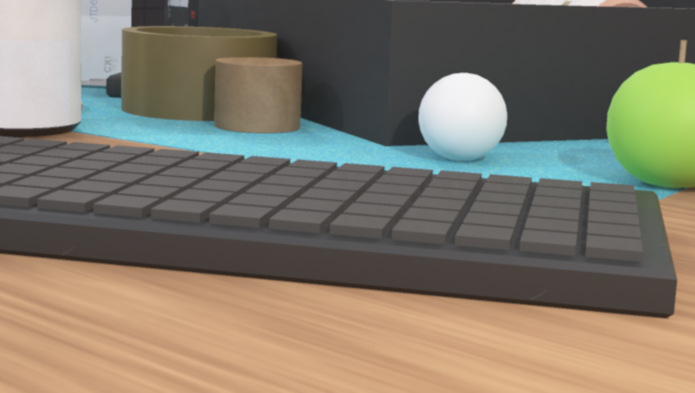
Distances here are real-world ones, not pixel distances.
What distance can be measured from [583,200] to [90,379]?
220 mm

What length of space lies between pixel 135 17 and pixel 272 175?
1017 mm

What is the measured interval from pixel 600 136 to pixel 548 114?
0.039m

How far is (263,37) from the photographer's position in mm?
704

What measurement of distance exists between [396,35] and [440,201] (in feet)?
0.751

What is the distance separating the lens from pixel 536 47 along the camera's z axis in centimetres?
65.6

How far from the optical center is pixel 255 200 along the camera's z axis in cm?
39.4

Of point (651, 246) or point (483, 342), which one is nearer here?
point (483, 342)

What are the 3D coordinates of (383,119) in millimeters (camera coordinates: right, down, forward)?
(19, -40, 628)

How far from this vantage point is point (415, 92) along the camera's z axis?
0.629 metres

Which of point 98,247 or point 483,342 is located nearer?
point 483,342

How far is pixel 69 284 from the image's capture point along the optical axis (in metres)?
0.348

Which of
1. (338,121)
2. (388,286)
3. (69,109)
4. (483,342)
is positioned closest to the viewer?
(483,342)

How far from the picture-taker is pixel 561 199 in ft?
1.373

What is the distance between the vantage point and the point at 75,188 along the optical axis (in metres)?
0.400

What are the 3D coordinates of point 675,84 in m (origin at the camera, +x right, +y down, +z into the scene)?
(0.141, -0.048, 0.518)

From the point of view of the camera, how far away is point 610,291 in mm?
340
